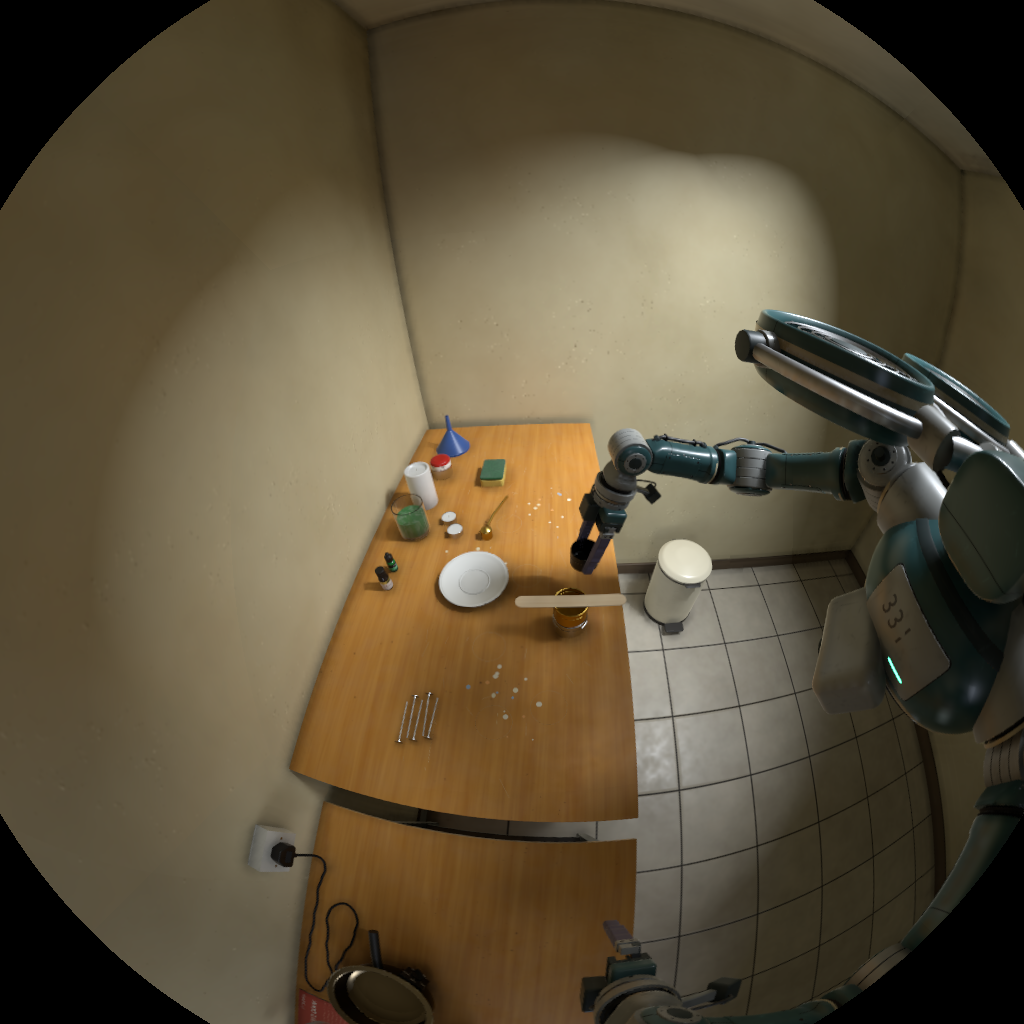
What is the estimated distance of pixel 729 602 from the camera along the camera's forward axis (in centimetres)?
160.1

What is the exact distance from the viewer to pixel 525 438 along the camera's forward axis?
119.2 cm

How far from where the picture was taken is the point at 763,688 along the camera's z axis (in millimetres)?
1223

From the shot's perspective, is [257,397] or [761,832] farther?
[761,832]

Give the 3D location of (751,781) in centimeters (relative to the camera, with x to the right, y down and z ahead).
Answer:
(97.5, 109.7, 92.9)

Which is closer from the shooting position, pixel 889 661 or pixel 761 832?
pixel 889 661

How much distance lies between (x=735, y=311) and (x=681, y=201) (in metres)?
0.412

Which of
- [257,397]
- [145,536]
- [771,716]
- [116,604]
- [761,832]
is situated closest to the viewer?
[116,604]

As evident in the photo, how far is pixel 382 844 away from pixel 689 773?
1.183 m

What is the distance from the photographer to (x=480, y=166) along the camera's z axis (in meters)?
0.695

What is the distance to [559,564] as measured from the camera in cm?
78.0

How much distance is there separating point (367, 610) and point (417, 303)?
94.6 centimetres

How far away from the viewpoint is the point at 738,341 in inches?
11.13

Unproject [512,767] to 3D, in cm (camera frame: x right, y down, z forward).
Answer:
(0.1, 40.6, 47.0)

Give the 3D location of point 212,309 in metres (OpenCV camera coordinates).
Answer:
(-0.436, -0.295, 0.331)

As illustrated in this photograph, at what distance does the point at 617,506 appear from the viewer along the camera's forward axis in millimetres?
542

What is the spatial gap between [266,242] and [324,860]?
1.160m

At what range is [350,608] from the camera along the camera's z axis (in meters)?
0.727

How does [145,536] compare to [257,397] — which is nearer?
[145,536]

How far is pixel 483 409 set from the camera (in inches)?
50.08

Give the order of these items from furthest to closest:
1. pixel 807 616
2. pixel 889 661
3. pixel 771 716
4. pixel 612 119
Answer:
pixel 807 616
pixel 771 716
pixel 612 119
pixel 889 661

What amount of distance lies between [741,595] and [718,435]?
937 mm

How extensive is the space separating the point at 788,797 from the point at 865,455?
152.2cm
